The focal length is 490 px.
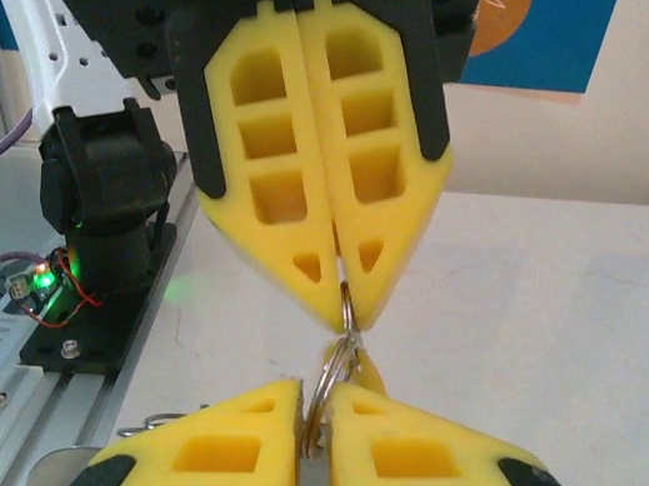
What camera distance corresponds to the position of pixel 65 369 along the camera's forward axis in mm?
329

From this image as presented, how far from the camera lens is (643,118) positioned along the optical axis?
2.235 ft

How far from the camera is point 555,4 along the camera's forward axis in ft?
1.964

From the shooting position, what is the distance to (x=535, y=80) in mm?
647

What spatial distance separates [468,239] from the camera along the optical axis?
1.788 ft

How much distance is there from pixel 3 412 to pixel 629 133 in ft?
2.571

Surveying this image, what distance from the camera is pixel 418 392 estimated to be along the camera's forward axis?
349 millimetres

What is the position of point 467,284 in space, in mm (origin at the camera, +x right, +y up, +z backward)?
(134, -39, -470)

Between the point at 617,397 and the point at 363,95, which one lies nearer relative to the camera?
the point at 363,95

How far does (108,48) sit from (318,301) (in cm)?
8.2

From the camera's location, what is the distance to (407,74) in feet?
0.307

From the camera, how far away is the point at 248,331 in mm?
383

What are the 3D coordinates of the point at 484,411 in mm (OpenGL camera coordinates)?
(109, -115, -340)

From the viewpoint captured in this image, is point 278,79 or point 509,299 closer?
point 278,79

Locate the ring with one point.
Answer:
(332, 367)

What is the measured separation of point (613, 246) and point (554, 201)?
0.367 feet

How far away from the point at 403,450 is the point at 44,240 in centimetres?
48.4

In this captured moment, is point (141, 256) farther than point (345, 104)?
Yes
